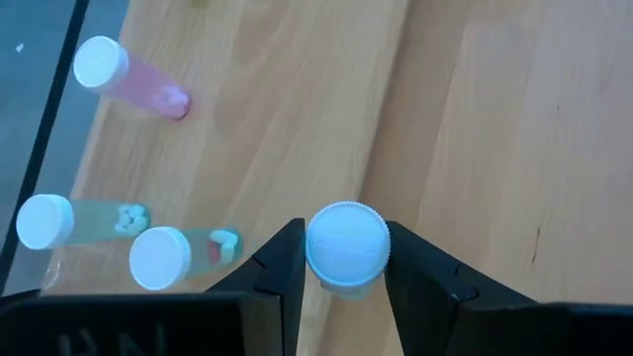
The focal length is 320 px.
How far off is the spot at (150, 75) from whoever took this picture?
Approximately 0.178 meters
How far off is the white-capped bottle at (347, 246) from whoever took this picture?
Approximately 0.095 meters
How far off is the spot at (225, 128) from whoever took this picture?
Approximately 0.202 meters
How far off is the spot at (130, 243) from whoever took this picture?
Approximately 0.209 meters
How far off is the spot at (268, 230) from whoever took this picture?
Approximately 0.190 meters
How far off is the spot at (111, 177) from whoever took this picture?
Approximately 0.216 meters
